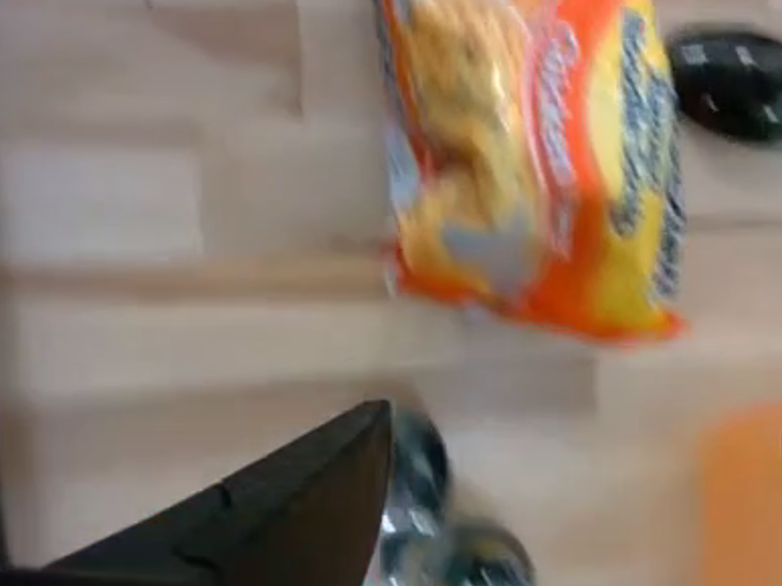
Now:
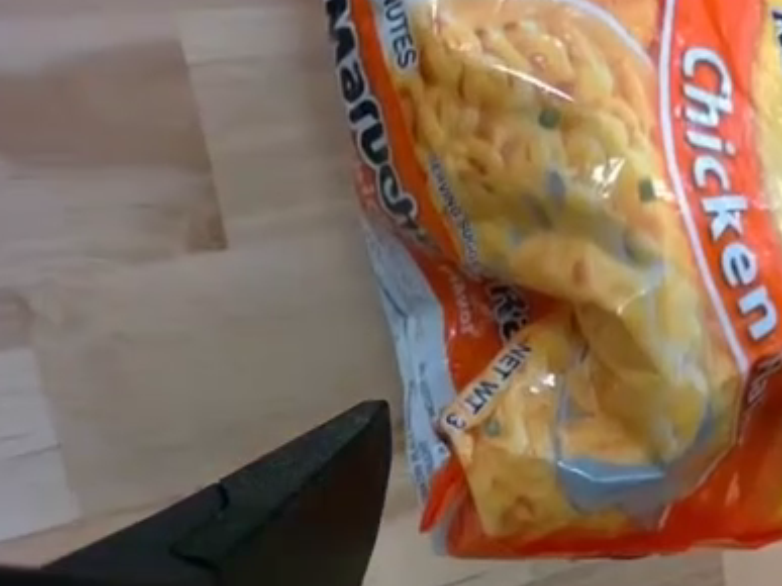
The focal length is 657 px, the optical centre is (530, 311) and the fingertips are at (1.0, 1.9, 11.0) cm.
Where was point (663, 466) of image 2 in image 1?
[496, 241]
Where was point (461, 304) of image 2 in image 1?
[428, 163]
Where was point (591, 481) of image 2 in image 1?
[459, 242]
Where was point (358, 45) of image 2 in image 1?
[379, 9]
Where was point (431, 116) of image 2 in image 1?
[415, 52]
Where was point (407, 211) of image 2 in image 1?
[401, 105]
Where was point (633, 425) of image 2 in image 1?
[487, 217]
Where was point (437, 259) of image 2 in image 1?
[417, 135]
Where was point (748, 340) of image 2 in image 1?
[552, 181]
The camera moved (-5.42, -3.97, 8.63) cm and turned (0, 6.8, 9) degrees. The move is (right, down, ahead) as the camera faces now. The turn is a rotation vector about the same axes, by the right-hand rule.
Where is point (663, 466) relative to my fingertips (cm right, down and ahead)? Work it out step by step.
In image 1: (496, 241)
Lens distortion: small
Without the rotation = (496, 241) rotated by (0, -6.8, -9) degrees = (407, 252)
Shift in x = 407 − 663 = -256 px
Pixels from centre = 407 − 530 = -123 px
Depth = (focal length × move right − pixels from centre × move ahead) ÷ shift = (657 × (-5.42) − (-123) × 8.63) ÷ (-256) = (-3560.94 − (-1061.49)) ÷ (-256) = -2499.45 ÷ (-256) = 9.8 cm
Right of the camera = (x − centre x) × depth ÷ focal length = (663 − 530) × 9.8 ÷ 657 = 2.0 cm
Down from the camera = (y − centre y) × depth ÷ focal length = (466 − 311) × 9.8 ÷ 657 = 2.3 cm
From the fingertips = (right, down, depth) − fingertips = (2.0, 2.3, 9.8) − (1.0, 1.9, 11.0) = (1.0, 0.4, -1.2) cm
Is that point where the fingertips would close? yes
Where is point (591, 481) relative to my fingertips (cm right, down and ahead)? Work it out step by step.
In image 1: (459, 242)
Lens distortion: small
Without the rotation = (459, 242) rotated by (0, -6.8, -9) degrees = (369, 259)
Shift in x = 369 − 591 = -222 px
Pixels from centre = 369 − 530 = -161 px
Depth = (focal length × move right − pixels from centre × move ahead) ÷ shift = (657 × (-5.42) − (-161) × 8.63) ÷ (-222) = (-3560.94 − (-1389.43)) ÷ (-222) = -2171.51 ÷ (-222) = 9.8 cm
Right of the camera = (x − centre x) × depth ÷ focal length = (591 − 530) × 9.8 ÷ 657 = 0.9 cm
Down from the camera = (y − centre y) × depth ÷ focal length = (481 − 311) × 9.8 ÷ 657 = 2.5 cm
From the fingertips = (right, down, depth) − fingertips = (0.9, 2.5, 9.8) − (1.0, 1.9, 11.0) = (-0.1, 0.6, -1.2) cm
Is that point where the fingertips would close? yes
